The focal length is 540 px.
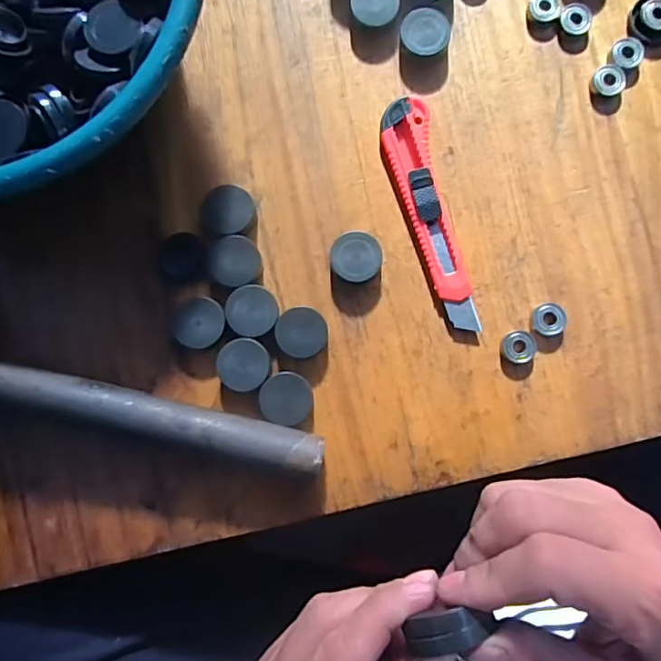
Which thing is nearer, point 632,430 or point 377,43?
point 632,430

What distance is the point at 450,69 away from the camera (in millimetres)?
372

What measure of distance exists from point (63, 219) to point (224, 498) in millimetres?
209

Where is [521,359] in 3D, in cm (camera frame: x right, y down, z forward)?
(12.1, 1.8, 33.6)

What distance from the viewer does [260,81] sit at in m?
0.37

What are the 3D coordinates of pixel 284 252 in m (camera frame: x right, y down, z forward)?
(-0.030, -0.052, 0.357)

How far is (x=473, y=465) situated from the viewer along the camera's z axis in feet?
1.12

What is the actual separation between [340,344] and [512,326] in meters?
0.11

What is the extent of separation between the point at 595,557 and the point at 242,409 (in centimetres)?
23.0

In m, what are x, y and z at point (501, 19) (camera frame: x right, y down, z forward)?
(0.119, -0.215, 0.375)

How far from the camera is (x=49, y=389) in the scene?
0.31 metres

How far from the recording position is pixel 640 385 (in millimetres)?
343

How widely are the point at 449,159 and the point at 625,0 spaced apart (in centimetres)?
17.2

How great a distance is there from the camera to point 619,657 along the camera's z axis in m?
0.18

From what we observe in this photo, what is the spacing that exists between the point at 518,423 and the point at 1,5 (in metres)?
0.40

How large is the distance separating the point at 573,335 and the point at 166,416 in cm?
26.0

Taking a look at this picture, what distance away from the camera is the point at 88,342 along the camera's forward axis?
0.35 m

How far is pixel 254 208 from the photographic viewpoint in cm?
35.5

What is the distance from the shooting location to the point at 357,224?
360 mm
